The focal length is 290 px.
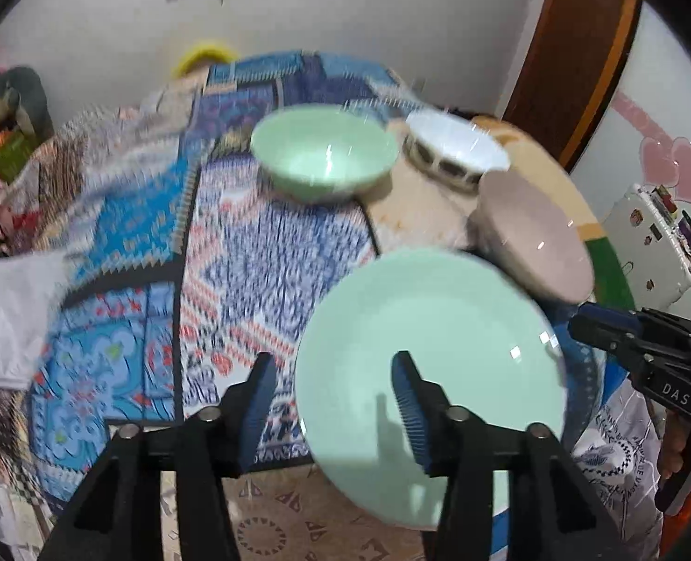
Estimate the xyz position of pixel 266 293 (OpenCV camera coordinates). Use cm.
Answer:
(-5.6, 0.9, 19.8)

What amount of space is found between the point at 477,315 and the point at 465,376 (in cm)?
4.5

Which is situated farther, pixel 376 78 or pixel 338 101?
pixel 376 78

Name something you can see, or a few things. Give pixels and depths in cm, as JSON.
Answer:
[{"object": "green plate", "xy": [428, 358], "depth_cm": 17.1}, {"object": "patterned quilt", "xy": [223, 275], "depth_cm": 20.7}, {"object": "white bowl", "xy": [455, 143], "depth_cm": 33.5}, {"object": "green bowl", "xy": [326, 150], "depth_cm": 28.4}]

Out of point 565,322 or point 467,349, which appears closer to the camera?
point 467,349

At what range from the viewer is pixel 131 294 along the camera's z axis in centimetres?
18.8

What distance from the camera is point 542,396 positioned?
0.149 metres

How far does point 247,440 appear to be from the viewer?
7.2 centimetres

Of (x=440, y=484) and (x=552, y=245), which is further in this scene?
(x=552, y=245)

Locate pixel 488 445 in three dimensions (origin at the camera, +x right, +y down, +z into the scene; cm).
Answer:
(3.8, 4.3, 6.0)

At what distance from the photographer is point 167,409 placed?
14.9 cm

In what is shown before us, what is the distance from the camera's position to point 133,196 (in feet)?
0.823

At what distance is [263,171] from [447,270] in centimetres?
20.3

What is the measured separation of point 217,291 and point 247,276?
0.083ft

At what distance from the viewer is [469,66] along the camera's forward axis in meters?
1.341

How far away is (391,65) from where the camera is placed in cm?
124.9

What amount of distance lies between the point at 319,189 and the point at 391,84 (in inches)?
20.85

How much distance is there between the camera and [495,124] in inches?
14.77
